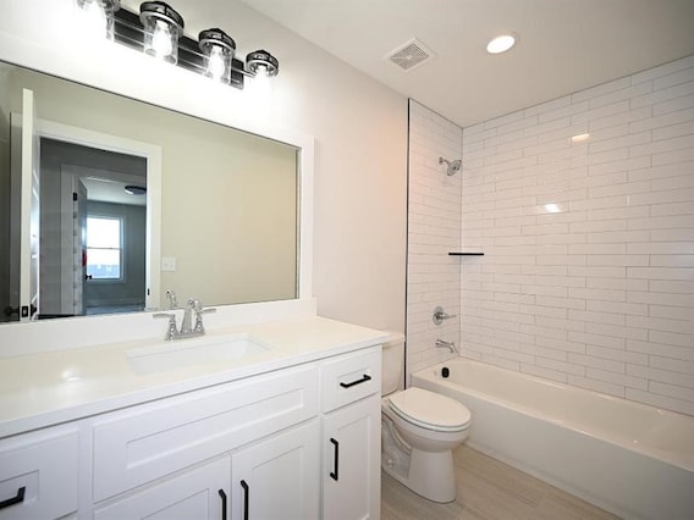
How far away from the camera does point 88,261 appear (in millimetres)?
1073

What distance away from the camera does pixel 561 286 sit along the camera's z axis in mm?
2331

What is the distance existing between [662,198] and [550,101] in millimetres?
1013

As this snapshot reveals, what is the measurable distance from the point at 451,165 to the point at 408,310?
1311mm

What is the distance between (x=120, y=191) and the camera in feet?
3.75

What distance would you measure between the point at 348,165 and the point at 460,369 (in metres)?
1.98

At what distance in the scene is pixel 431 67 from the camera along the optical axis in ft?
6.38

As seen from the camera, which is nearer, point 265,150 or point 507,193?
point 265,150

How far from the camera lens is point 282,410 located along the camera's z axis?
3.19 feet

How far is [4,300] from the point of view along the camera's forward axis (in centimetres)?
90

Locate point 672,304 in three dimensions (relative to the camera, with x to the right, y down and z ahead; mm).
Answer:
(1965, 271, 1933)

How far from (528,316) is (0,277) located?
305 centimetres

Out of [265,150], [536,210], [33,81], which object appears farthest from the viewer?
[536,210]

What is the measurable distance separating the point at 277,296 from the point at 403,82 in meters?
1.70

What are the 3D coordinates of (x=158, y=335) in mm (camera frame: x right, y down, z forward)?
(-768, 305, 1162)

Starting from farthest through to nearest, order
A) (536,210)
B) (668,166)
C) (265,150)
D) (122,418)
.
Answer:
(536,210) → (668,166) → (265,150) → (122,418)

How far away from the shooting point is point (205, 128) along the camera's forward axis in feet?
4.40

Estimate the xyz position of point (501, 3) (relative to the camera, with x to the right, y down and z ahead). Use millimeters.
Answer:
(724, -1216, 1457)

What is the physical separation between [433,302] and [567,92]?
1826 mm

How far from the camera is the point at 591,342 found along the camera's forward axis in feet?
7.20

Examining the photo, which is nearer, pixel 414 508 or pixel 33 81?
pixel 33 81

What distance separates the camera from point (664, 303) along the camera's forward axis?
1.96 metres

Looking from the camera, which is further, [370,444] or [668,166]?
[668,166]
